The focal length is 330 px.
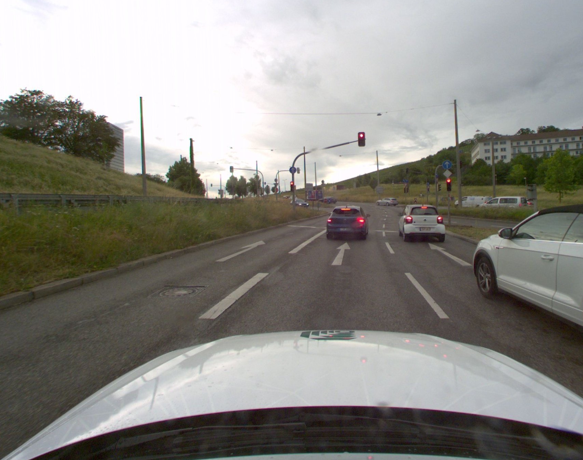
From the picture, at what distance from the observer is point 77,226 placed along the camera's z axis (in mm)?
10027

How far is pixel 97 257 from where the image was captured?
27.4 feet

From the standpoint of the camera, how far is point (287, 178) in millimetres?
27760

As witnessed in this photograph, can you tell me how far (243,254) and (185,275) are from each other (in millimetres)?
2992

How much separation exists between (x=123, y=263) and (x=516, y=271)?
8.29 metres

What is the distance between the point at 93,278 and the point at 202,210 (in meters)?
7.77

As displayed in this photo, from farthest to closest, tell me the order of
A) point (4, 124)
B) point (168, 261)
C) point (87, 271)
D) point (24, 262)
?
point (4, 124) > point (168, 261) > point (87, 271) > point (24, 262)

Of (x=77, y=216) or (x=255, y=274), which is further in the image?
(x=77, y=216)

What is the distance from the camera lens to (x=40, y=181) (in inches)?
1097

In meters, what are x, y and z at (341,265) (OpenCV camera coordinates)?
(1.29, 0.87, 8.24)

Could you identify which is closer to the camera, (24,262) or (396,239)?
(24,262)

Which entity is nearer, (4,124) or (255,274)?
(255,274)

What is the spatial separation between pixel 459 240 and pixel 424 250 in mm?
3365

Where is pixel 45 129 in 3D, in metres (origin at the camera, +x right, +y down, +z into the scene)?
(-33.94, -14.00, 48.97)

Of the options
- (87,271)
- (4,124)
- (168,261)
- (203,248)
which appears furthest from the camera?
(4,124)

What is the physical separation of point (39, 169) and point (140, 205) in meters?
24.1

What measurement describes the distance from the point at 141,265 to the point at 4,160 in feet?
93.4

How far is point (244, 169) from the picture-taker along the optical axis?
172ft

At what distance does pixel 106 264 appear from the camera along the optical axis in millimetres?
8207

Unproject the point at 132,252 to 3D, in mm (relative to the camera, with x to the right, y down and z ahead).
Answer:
(-4128, 555, 9296)

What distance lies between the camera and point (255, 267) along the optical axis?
27.3 feet

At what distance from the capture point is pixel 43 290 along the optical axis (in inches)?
247

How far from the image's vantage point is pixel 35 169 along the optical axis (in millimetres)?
29496
